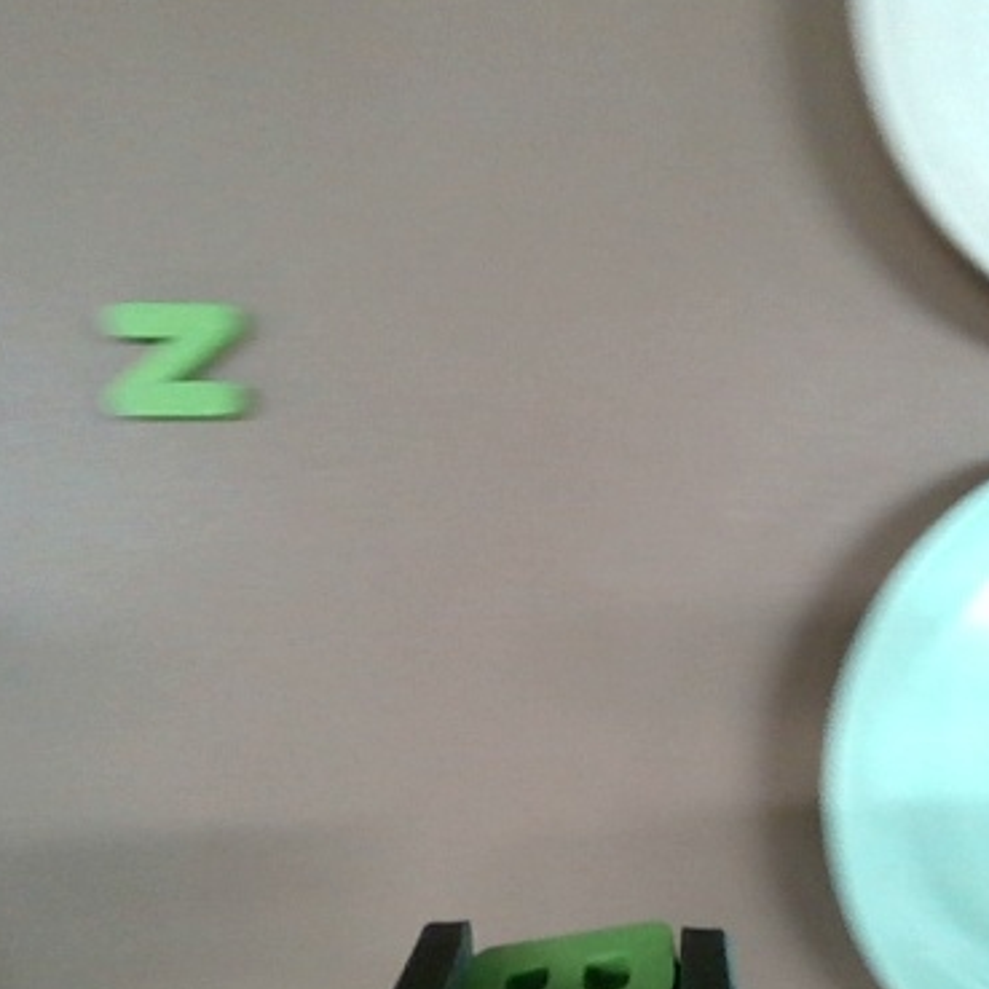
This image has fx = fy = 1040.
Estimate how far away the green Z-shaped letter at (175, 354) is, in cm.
26.9
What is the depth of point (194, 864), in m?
0.286
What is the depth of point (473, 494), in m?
0.291
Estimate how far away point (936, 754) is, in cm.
30.8
